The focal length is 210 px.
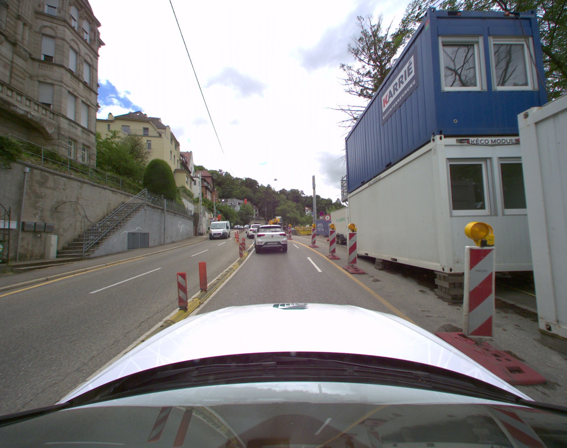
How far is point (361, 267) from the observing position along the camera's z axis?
7.36 meters

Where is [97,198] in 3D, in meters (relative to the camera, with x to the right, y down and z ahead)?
(-11.73, -1.47, 13.10)

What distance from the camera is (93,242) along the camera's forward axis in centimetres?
1130

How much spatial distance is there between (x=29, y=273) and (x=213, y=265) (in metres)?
6.21

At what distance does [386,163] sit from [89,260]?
13879 millimetres

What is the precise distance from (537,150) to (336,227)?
13.5 metres

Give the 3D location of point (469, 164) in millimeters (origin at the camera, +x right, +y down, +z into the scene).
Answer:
(3906, -1236, 4554)

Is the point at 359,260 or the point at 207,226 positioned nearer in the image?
the point at 359,260

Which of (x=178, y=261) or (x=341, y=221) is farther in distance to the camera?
(x=341, y=221)

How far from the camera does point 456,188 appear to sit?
21.3ft

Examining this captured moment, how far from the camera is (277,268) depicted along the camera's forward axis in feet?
24.4

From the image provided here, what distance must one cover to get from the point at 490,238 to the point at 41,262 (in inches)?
578

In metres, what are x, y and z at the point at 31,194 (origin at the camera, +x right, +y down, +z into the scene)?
(-11.40, -1.23, 9.44)

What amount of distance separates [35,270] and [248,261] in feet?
26.2

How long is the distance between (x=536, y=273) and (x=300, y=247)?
1134 cm

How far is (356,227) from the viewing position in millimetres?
9244

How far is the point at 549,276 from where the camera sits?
2.60 meters

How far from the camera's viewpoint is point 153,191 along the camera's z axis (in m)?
20.8

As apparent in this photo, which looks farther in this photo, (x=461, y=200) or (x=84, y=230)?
(x=84, y=230)

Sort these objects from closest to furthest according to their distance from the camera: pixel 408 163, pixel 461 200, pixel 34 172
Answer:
pixel 408 163 < pixel 461 200 < pixel 34 172

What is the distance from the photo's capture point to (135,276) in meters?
7.03

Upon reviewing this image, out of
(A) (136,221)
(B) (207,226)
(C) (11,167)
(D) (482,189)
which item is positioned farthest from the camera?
(B) (207,226)

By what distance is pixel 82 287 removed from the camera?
19.4 feet
